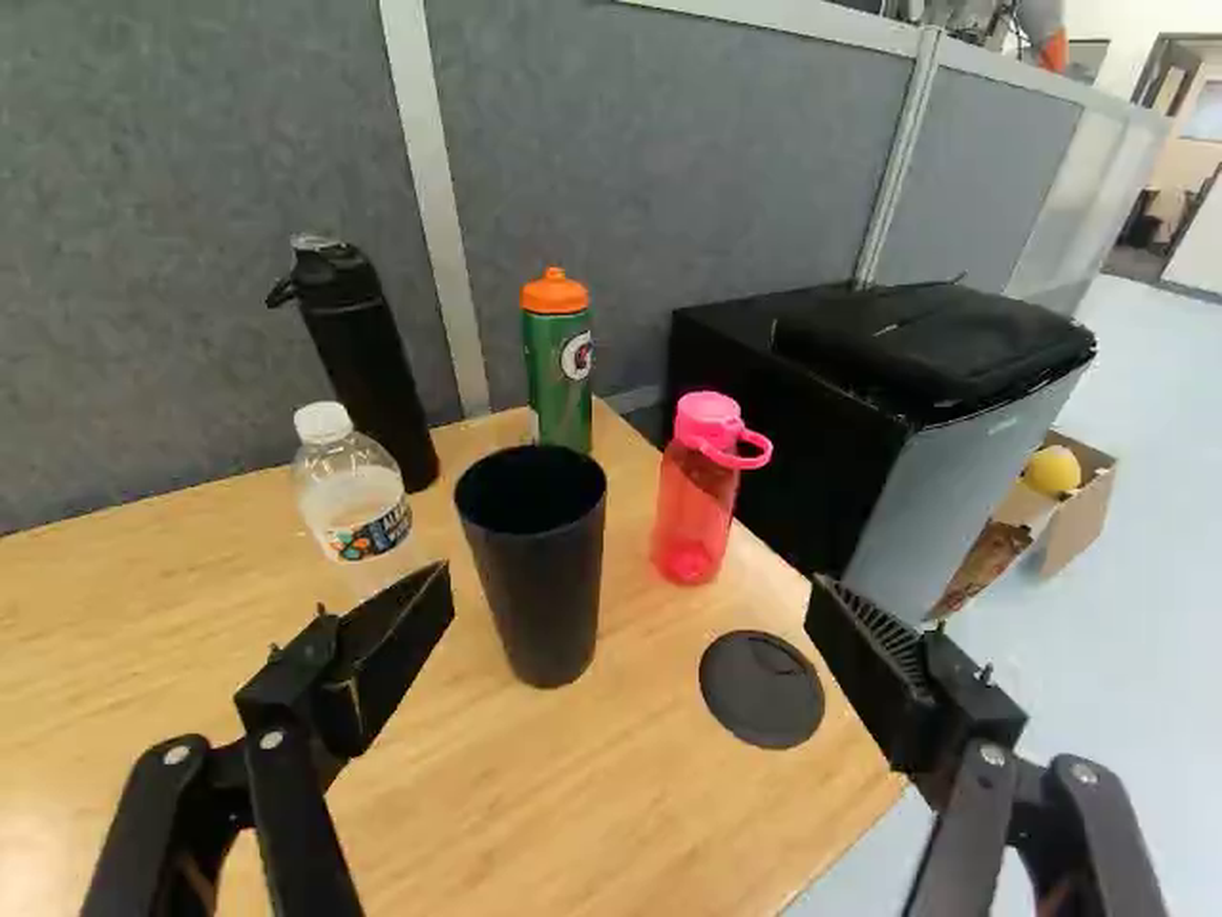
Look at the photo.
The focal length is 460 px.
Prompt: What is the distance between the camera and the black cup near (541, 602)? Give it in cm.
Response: 27.2 centimetres or so.

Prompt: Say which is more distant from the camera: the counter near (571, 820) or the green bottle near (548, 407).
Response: My answer is the green bottle.

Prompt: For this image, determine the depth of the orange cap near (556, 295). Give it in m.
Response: Its depth is about 0.447 metres.

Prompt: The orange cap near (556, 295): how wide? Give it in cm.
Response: Around 6.6 centimetres across.

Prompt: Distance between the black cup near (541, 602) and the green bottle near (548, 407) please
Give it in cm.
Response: Around 28.3 centimetres.

